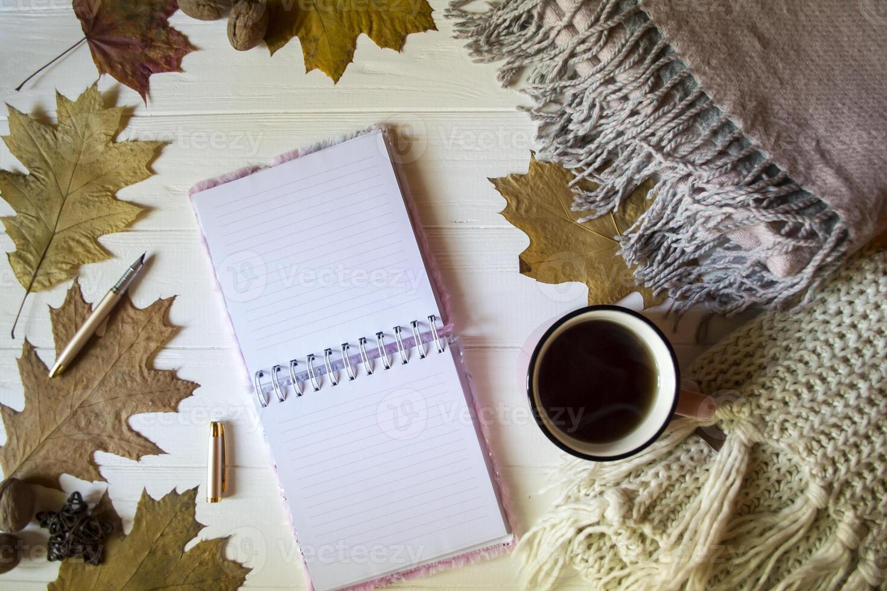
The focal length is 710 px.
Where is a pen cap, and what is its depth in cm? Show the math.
Location: (215, 462)
Endpoints: (215, 502), (217, 421)
Apparent size = √((217 − 215)² + (502 − 421)²) = 81 px
Actual size ≈ 5.6 cm
Distance = focal length × actual size / apparent size = 710 × 5.6 / 81 = 49.1 cm
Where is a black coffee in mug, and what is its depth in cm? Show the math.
Location: (601, 382)
Endpoints: (592, 306), (610, 460)
Apparent size = √((610 − 592)² + (460 − 306)²) = 155 px
Actual size ≈ 9.6 cm
Distance = focal length × actual size / apparent size = 710 × 9.6 / 155 = 44.0 cm
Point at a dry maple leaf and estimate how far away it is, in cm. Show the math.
Location: (569, 236)
Endpoints: (502, 177), (651, 305)
Apparent size = √((651 − 502)² + (305 − 177)²) = 196 px
Actual size ≈ 13.8 cm
Distance = focal length × actual size / apparent size = 710 × 13.8 / 196 = 50.0 cm
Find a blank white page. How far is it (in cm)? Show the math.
Location: (316, 252)
Endpoints: (224, 292), (406, 213)
Apparent size = √((406 − 224)² + (292 − 213)²) = 198 px
Actual size ≈ 13.9 cm
Distance = focal length × actual size / apparent size = 710 × 13.9 / 198 = 49.8 cm
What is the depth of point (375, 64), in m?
0.504
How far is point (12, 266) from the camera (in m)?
0.509
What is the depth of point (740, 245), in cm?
47.8
